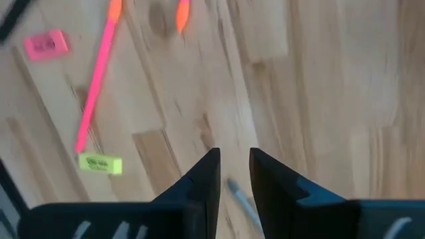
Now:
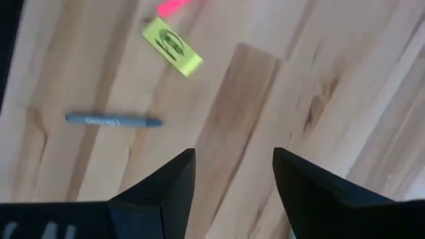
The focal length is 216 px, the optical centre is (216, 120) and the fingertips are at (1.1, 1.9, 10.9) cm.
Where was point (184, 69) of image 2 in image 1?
[115, 170]
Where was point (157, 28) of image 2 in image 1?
[83, 159]
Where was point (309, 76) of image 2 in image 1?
[187, 124]
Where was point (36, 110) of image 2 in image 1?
out of view
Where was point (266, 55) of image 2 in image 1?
[153, 131]
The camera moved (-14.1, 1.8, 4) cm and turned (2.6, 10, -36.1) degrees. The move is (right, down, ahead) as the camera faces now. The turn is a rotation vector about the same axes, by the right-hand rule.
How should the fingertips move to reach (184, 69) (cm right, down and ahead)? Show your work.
Same point in image 1: (115, 170)
Lens distortion: small
Corrected for the turn = (115, 170) rotated by (-2.6, -10, 36.1) degrees = (51, 96)
Disparity in x = 51 − 184 = -133 px
Pixels from centre = 51 − 216 = -165 px
Depth = (focal length × move right − pixels from centre × move ahead) ÷ disparity = (216 × (-14.1) − (-165) × 4) ÷ (-133) = (-3045.6 − (-660)) ÷ (-133) = -2385.6 ÷ (-133) = 17.9 cm
Right of the camera = (x − centre x) × depth ÷ focal length = (184 − 216) × 17.9 ÷ 216 = -2.7 cm
Down from the camera = (y − centre y) × depth ÷ focal length = (69 − 120) × 17.9 ÷ 216 = -4.2 cm
Offset = (right, down, depth) − fingertips = (-2.7, -4.2, 17.9) − (1.1, 1.9, 10.9) = (-3.8, -6.1, 7.0) cm
Between the fingers? no
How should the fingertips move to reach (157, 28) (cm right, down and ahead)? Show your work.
Same point in image 1: (83, 159)
Lens distortion: small
Corrected for the turn = (83, 159) rotated by (-2.6, -10, 36.1) degrees = (26, 64)
Disparity in x = 26 − 157 = -131 px
Pixels from centre = 26 − 216 = -190 px
Depth = (focal length × move right − pixels from centre × move ahead) ÷ disparity = (216 × (-14.1) − (-190) × 4) ÷ (-131) = (-3045.6 − (-760)) ÷ (-131) = -2285.6 ÷ (-131) = 17.4 cm
Right of the camera = (x − centre x) × depth ÷ focal length = (157 − 216) × 17.4 ÷ 216 = -4.8 cm
Down from the camera = (y − centre y) × depth ÷ focal length = (28 − 120) × 17.4 ÷ 216 = -7.4 cm
Offset = (right, down, depth) − fingertips = (-4.8, -7.4, 17.4) − (1.1, 1.9, 10.9) = (-5.9, -9.3, 6.5) cm
Between the fingers? no
